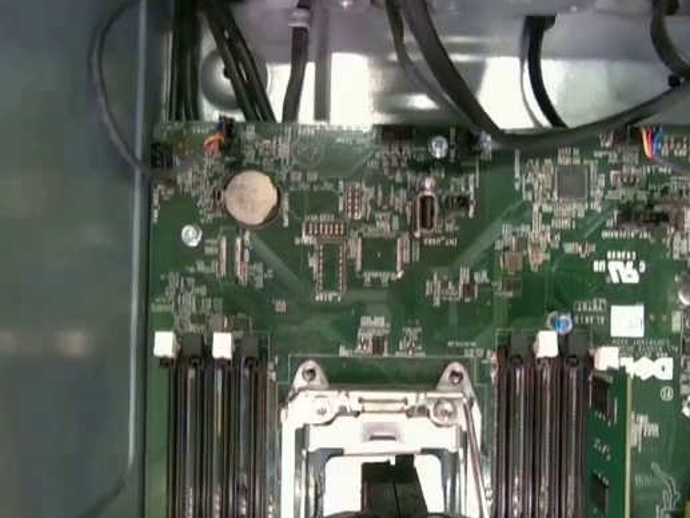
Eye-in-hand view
**I'd like the distance from the camera to the coin battery located at x=250, y=194. No need to be exact. Reply in plain English.**
0.20 m or so.

**I'd like the distance from the camera to pixel x=505, y=405. No need to be exact. Reply in plain English.**
0.20 m or so.

**I'd like the distance from the camera to pixel x=338, y=479. No need to be exact. Reply in plain English.**
0.19 m or so.

**I'd like the distance from the camera to pixel x=395, y=31. No need to be exact. Reply in plain English.**
0.22 m or so.

**I'd like the distance from the camera to pixel x=234, y=430. No need to be exact. Reply in plain English.**
0.20 m or so.

**I'd like the distance from the camera to pixel x=263, y=413. No need to be exact. Reply in plain English.**
0.20 m or so.

**Please report the distance between the lens and pixel x=441, y=409. No need to be exact. Reply in plain English.**
I'd say 0.19 m.

